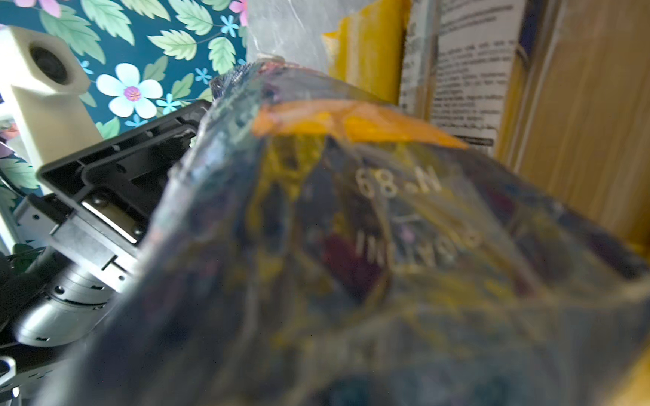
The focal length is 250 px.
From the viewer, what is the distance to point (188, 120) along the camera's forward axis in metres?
0.127

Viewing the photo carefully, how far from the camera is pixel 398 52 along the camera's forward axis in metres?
0.176

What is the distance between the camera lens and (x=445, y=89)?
0.126 metres

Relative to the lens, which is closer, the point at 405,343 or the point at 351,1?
the point at 405,343

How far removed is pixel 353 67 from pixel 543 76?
12.7 cm

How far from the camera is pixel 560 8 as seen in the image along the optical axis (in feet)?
0.314

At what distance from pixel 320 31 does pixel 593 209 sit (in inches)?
10.61

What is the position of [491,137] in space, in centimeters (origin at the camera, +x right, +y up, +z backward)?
(7.8, 2.9, -11.3)

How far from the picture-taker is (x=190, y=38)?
1.523 ft

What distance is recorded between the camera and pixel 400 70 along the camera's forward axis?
18.0cm

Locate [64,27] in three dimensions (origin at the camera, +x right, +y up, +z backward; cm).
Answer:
(-39.5, 24.9, -39.3)

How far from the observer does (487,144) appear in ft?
0.376

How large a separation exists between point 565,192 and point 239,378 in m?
0.137

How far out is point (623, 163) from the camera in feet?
0.293

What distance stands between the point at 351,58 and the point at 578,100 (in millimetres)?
147

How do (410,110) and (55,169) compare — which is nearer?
(55,169)

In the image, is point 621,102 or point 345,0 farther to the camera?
point 345,0
